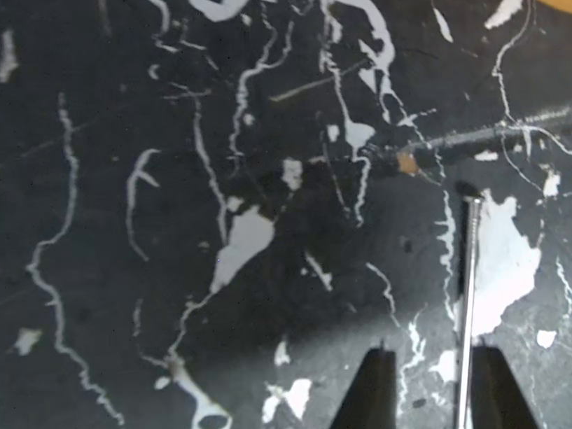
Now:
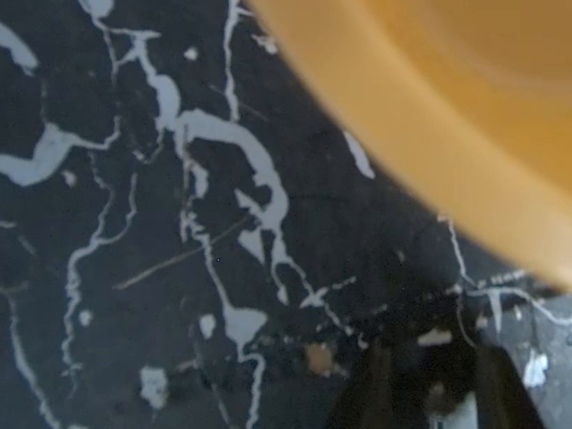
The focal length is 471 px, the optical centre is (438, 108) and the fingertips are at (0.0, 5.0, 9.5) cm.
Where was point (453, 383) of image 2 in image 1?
[497, 189]
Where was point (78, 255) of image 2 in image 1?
[247, 74]
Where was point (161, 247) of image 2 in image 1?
[305, 74]
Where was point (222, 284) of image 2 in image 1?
[346, 104]
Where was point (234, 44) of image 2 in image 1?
out of view
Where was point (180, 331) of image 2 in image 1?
[314, 135]
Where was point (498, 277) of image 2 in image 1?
[530, 118]
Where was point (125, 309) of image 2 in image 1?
[277, 116]
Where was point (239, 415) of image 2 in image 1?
[351, 199]
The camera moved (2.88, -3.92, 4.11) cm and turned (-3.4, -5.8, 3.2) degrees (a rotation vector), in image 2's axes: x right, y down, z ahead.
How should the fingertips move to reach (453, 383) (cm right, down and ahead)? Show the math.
Match in image 1: (497, 189)
Lens distortion: small
Without the rotation = (497, 189) rotated by (3.4, 5.8, -3.2) degrees = (549, 157)
Disparity in y = 157 - 383 = -226 px
Pixels from centre = 157 - 108 = 49 px
Depth = (focal length × move down - pixels from centre × move ahead) / disparity = (471 × (-3.92) - 49 × 4.11) / (-226) = (-1846.32 - 201.39) / (-226) = -2047.71 / (-226) = 9.1 cm
Right of the camera ≈ 0.3 cm
Down from the camera ≈ 5.0 cm
From the fingertips = (right, down, depth) - fingertips = (0.3, 5.0, 9.1) - (0.0, 5.0, 9.5) = (0.3, 0.0, -0.4) cm
Would closing now pinch that exact spot? yes
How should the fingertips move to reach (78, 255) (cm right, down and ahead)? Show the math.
Match in image 1: (247, 74)
Lens distortion: small
Without the rotation = (247, 74) rotated by (3.4, 5.8, -3.2) degrees = (297, 57)
Disparity in x = 297 - 78 = 219 px
Pixels from centre = 297 - 438 = -141 px
Depth = (focal length × move right - pixels from centre × move ahead) / disparity = (471 × 2.88 - (-141) × 4.11) / 219 = (1356.48 - (-579.51)) / 219 = 1935.99 / 219 = 8.8 cm
Right of the camera ≈ -6.8 cm
Down from the camera ≈ 2.6 cm
From the fingertips = (right, down, depth) - fingertips = (-6.8, 2.6, 8.8) - (0.0, 5.0, 9.5) = (-6.8, -2.4, -0.7) cm
Would closing now pinch that exact spot? no
